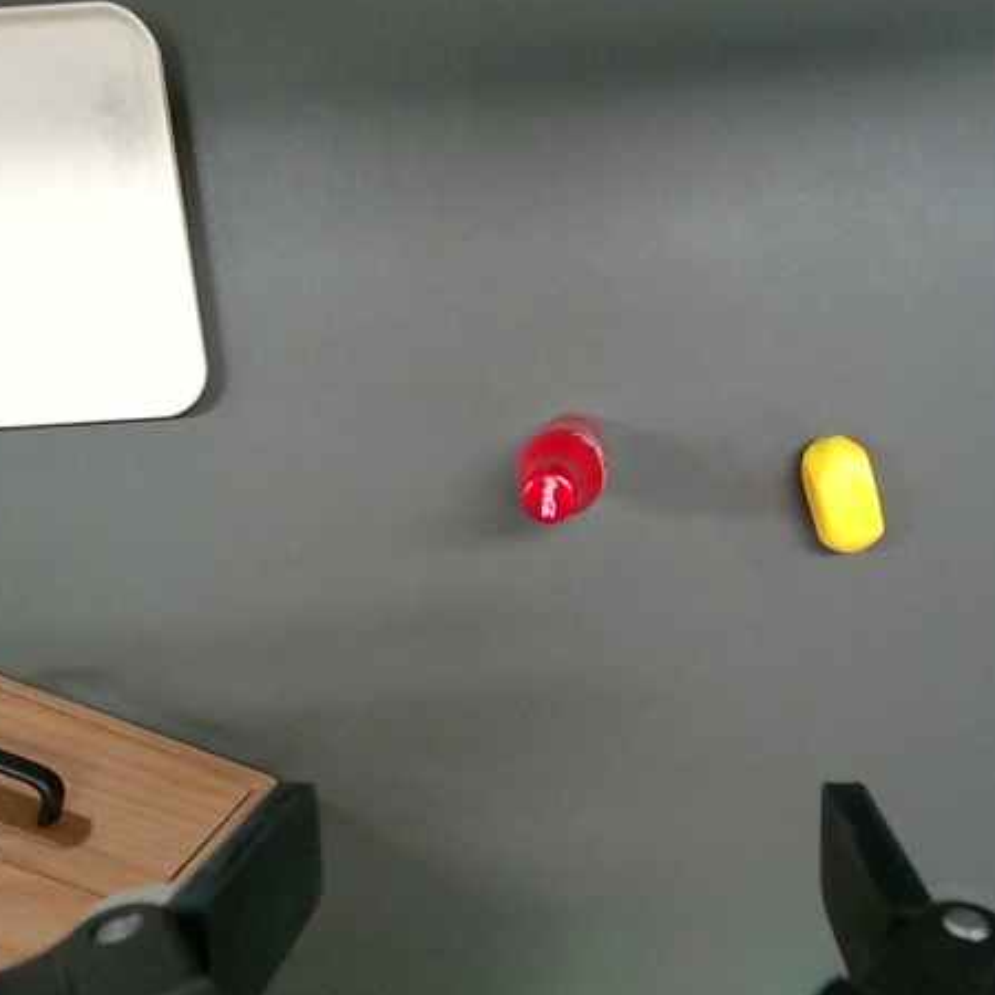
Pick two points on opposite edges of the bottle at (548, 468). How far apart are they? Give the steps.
Real span ≈ 5.8 cm
Endpoints: (516, 468), (604, 468)
Span in the image = 604 - 516 = 88 px
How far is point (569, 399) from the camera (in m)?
0.60
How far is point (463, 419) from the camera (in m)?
0.61
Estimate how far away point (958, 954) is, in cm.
8.9
